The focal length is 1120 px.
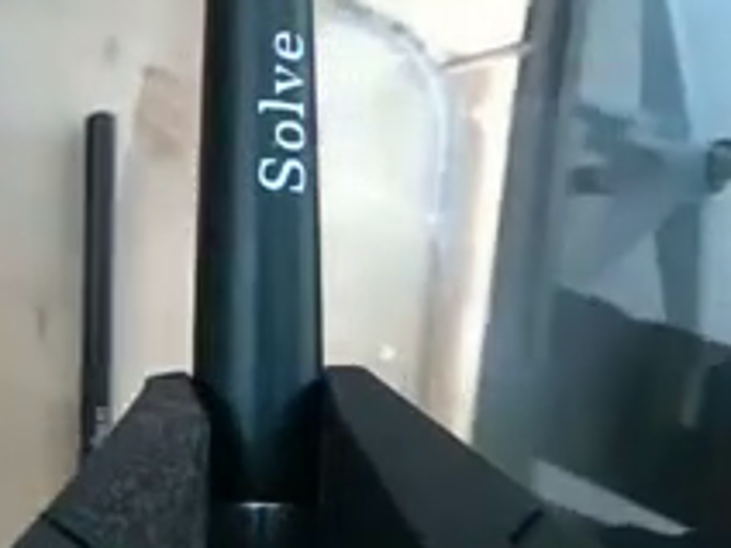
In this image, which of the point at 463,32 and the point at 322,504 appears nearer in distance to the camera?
the point at 322,504

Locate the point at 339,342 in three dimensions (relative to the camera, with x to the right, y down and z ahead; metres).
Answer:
(-0.006, 0.014, 0.234)

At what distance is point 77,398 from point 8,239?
3.1 cm

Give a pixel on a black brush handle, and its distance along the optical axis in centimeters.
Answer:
(260,149), 10.2 centimeters

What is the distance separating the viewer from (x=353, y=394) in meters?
0.099

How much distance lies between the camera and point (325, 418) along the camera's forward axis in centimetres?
9.6

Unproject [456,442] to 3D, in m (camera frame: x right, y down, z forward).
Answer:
(0.007, 0.013, 0.092)

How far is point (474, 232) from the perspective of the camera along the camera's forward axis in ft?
0.854

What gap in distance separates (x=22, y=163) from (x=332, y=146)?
0.070 meters

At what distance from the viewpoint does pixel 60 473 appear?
193 millimetres

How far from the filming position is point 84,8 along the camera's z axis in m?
0.193

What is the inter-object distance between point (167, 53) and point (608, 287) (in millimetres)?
145

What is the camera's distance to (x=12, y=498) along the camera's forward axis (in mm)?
187

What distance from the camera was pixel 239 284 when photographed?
0.098m

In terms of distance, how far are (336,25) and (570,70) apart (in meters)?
0.077

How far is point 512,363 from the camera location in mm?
270

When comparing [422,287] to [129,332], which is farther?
[422,287]

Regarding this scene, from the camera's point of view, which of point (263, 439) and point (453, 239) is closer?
point (263, 439)
